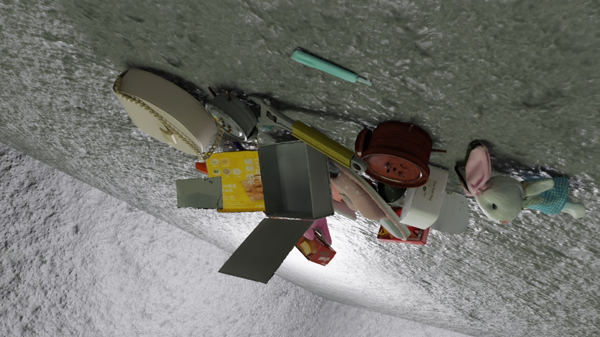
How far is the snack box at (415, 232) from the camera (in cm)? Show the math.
Edge pixels: (379, 227), (429, 228)
True span parallel to the image plane ~ 12.0 cm
Span in pixels = sqrt((429 - 379)**2 + (228 - 227)**2) = 50 px
Focal length ~ 430 px
Depth = focal length * true span / span in pixels = 430 * 12.0 / 50 = 103.2 cm
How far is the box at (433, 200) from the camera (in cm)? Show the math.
Edge pixels: (399, 216), (468, 216)
True span parallel to the image plane ~ 13.3 cm
Span in pixels = 468 - 399 = 69 px
Depth = focal length * true span / span in pixels = 430 * 13.3 / 69 = 82.9 cm
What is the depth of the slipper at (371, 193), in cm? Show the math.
Edge pixels: (336, 161), (399, 238)
True span parallel to the image plane ~ 21.7 cm
Span in pixels = sqrt((399 - 336)**2 + (238 - 161)**2) = 99 px
Depth = focal length * true span / span in pixels = 430 * 21.7 / 99 = 94.3 cm
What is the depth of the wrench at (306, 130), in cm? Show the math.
Edge pixels: (249, 97), (366, 168)
True span parallel to the image plane ~ 24.7 cm
Span in pixels = sqrt((366 - 249)**2 + (168 - 97)**2) = 137 px
Depth = focal length * true span / span in pixels = 430 * 24.7 / 137 = 77.5 cm
